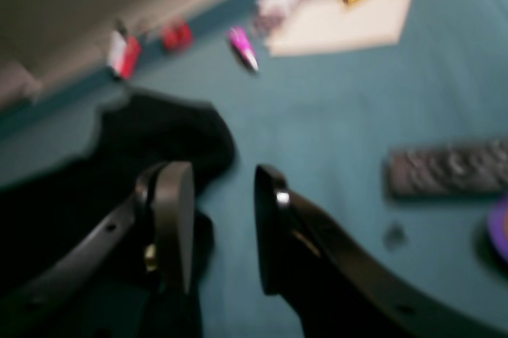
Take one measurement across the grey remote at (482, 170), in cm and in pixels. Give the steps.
Physical span ≈ 3.8 cm
Edges: (480, 139), (484, 194)
Apparent span = √((484 − 480)² + (194 − 139)²) = 55 px
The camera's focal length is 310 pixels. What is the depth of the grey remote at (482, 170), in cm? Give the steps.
Distance = focal length × physical span ÷ apparent span = 310 × 3.8 ÷ 55 = 21.4 cm
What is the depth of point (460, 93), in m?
0.242
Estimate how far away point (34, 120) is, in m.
0.563
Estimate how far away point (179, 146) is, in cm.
34.0
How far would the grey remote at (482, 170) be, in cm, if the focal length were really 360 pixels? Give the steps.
Distance = focal length × physical span ÷ apparent span = 360 × 3.8 ÷ 55 = 24.9 cm
